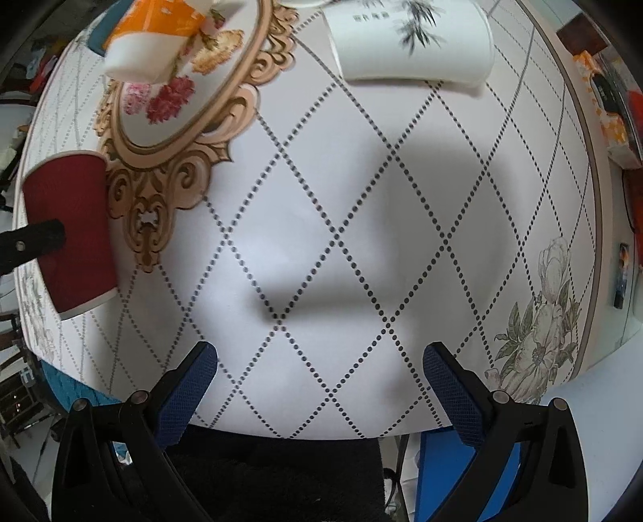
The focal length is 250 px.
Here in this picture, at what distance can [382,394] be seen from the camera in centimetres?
18.3

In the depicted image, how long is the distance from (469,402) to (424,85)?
21.0 cm

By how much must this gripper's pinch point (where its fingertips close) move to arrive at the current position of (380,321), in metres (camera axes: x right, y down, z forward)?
(0.043, -0.001, 0.043)

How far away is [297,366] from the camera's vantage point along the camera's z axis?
0.593ft

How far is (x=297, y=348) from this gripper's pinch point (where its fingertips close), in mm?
56

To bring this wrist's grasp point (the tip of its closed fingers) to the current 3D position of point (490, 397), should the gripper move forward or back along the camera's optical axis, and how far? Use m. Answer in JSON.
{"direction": "back", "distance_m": 0.071}

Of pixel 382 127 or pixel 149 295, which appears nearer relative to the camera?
pixel 382 127

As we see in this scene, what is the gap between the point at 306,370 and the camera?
181mm

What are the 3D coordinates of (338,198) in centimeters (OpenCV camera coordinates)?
(1.3, -5.0, 16.1)

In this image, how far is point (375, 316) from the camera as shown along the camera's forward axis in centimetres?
17.2

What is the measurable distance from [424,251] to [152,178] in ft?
0.747

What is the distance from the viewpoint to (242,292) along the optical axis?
17.4cm

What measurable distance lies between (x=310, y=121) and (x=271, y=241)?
92mm

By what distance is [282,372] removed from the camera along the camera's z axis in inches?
7.16

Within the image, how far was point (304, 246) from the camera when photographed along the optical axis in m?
0.167

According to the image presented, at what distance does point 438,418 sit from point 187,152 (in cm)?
32.4

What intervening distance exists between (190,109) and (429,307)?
25.2 centimetres

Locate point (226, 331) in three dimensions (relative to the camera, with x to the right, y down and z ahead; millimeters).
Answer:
(-72, 46, 178)

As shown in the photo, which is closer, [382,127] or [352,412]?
[382,127]

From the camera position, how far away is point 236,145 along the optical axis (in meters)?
0.158

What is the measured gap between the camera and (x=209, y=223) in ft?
0.550

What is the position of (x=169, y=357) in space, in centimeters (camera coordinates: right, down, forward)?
(-14.2, 8.1, 19.2)

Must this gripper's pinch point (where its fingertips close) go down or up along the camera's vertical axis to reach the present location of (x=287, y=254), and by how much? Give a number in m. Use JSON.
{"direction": "up", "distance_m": 0.049}

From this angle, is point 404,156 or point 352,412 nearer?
point 404,156

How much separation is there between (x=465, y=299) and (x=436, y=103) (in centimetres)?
15.8
